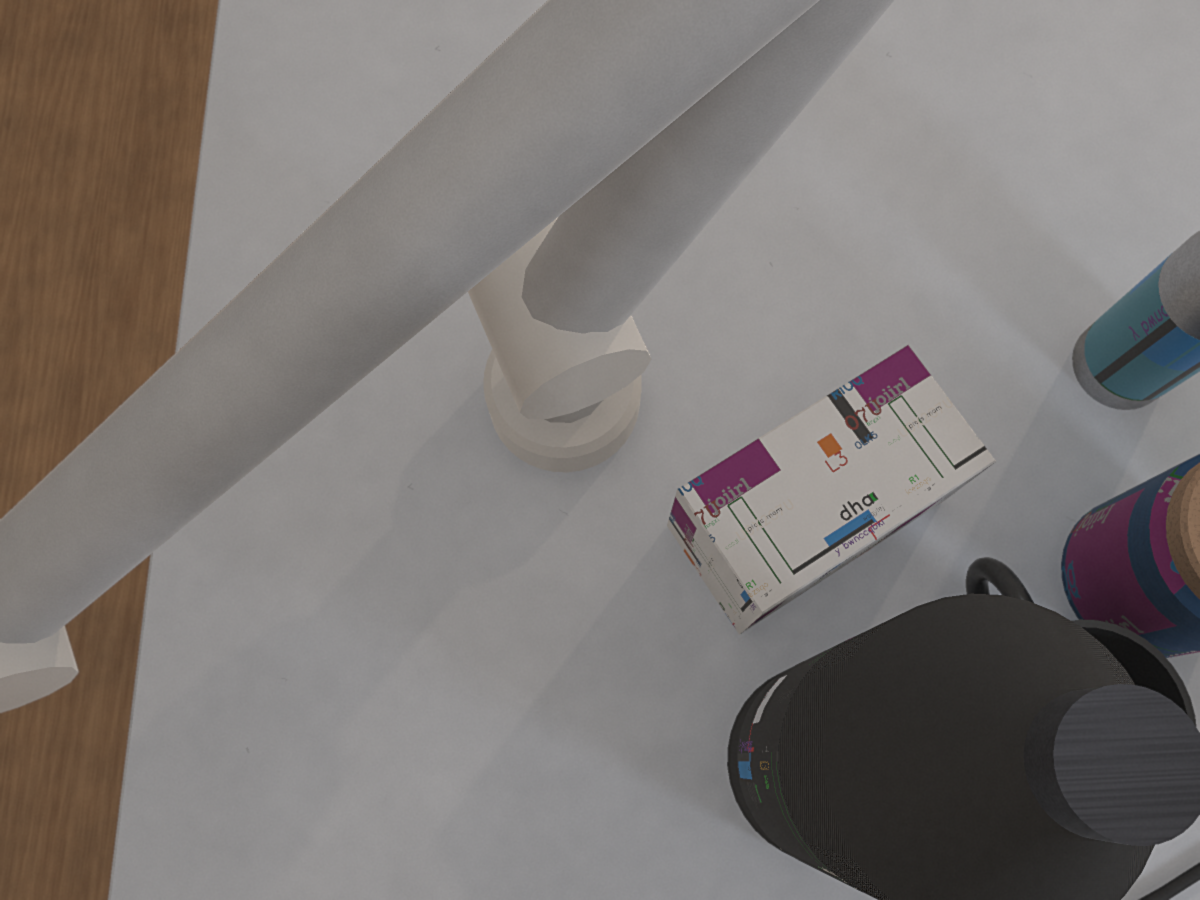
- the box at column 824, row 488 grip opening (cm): 6.3
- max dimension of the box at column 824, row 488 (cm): 13.5
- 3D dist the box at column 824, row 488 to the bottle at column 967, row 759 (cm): 22.7
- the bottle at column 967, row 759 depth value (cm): 25.0
